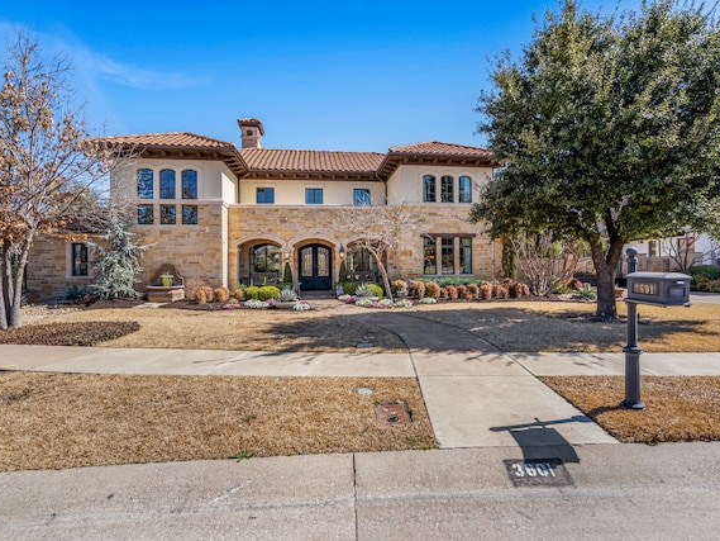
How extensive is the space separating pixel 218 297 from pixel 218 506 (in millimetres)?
14631

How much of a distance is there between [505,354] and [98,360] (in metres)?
7.15

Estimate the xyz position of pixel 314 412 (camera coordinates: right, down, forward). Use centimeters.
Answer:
(-51, 158, 440)

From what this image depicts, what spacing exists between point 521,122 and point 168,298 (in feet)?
50.0

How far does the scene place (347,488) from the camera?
3.08 m

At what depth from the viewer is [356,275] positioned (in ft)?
69.1

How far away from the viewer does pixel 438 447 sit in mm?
3649

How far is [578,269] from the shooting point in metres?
24.4

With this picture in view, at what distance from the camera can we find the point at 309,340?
8.49m

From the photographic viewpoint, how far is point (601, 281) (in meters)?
11.1

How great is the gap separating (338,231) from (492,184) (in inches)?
389

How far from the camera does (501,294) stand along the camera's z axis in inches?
681

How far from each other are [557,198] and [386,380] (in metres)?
6.79

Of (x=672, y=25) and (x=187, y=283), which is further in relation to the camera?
(x=187, y=283)

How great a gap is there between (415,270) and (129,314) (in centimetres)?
1227

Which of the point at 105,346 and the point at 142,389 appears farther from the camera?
the point at 105,346

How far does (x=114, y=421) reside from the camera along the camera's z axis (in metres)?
4.30

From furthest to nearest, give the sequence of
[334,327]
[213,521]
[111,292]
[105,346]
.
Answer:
1. [111,292]
2. [334,327]
3. [105,346]
4. [213,521]

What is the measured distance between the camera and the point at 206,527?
2710mm

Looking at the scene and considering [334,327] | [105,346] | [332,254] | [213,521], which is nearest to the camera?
[213,521]

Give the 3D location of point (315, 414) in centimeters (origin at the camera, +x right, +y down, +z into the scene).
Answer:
(-49, 159, 434)

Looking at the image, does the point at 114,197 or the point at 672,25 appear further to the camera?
the point at 114,197

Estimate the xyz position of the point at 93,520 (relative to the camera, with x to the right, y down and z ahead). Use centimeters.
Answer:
(-188, 176, 282)
